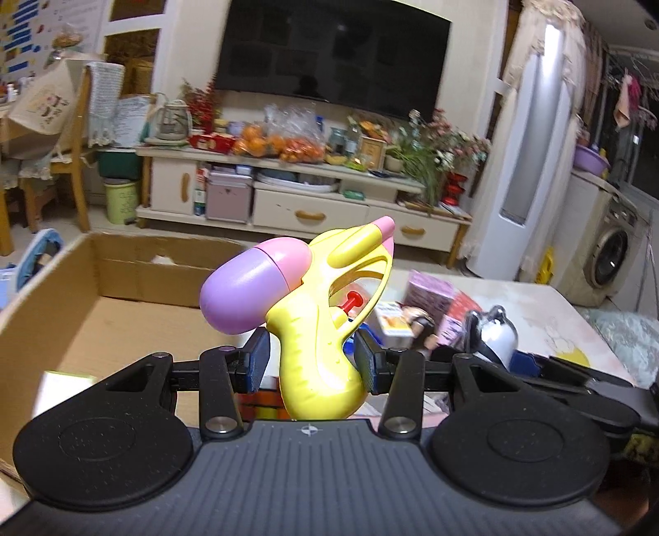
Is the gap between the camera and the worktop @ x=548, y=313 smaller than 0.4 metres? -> no
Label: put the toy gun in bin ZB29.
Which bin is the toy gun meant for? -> ZB29
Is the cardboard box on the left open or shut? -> open
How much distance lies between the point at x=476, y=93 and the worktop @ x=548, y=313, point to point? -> approximately 1.38 metres
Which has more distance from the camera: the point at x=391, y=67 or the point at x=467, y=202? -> the point at x=467, y=202
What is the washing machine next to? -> a tall white air conditioner
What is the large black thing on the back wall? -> a television
